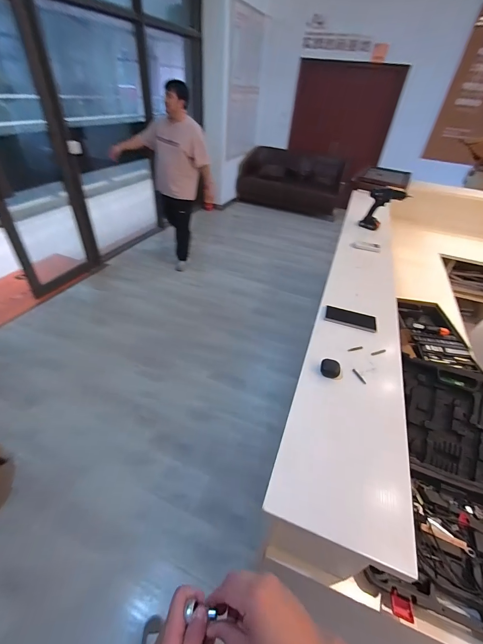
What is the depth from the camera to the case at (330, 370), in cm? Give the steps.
Edges: (319, 368), (340, 368)
Real size parallel to the image plane ≈ 5.5 cm
Size in the image = 340 - 319 = 21 px
Focal length ≈ 290 px
Depth = focal length · real size / size in the image = 290 · 5.5 / 21 = 76.0 cm
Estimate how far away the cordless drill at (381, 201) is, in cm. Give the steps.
Edges: (396, 188), (359, 226)
Real size parallel to the image plane ≈ 28.2 cm
Size in the image = √((396 - 359)² + (226 - 188)²) = 53 px
Depth = focal length · real size / size in the image = 290 · 28.2 / 53 = 154.3 cm
